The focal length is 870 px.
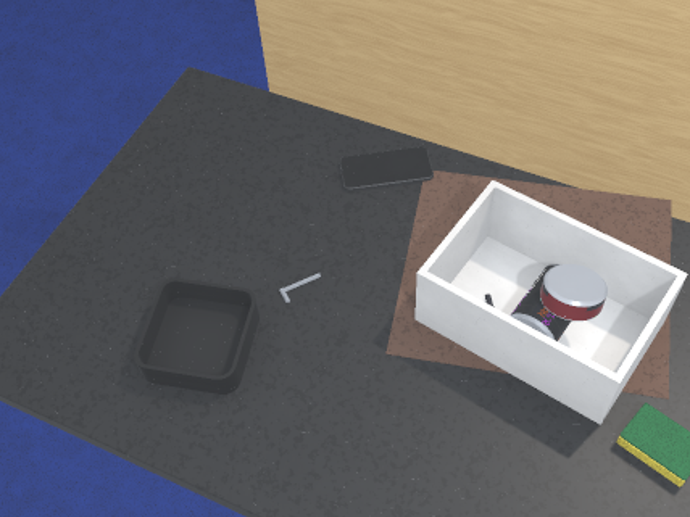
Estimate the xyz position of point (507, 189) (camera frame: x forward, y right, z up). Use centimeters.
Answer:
(126.9, 23.4, 10.0)

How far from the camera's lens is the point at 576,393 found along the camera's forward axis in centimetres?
115.5

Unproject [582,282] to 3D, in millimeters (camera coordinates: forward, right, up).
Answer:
(1169, 318, -33)

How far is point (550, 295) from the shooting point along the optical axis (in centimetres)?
115.5

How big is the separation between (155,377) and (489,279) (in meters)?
0.51

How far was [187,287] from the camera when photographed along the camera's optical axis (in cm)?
130.0

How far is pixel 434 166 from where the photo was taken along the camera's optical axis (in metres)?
1.46

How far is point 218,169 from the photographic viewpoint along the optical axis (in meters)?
1.48

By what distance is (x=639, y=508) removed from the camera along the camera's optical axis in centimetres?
110.3

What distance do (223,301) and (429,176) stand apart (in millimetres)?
399

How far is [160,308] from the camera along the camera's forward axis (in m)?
1.29

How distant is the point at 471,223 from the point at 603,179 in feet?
1.99

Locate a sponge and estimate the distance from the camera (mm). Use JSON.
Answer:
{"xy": [663, 443], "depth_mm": 1125}

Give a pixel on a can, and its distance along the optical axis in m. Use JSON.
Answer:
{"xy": [573, 292], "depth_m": 1.153}

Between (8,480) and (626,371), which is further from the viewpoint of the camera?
(8,480)

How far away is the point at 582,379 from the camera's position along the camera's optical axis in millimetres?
1121

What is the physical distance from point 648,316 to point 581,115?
529 millimetres

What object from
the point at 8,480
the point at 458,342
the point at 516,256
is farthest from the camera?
the point at 8,480

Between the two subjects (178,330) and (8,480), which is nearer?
(178,330)
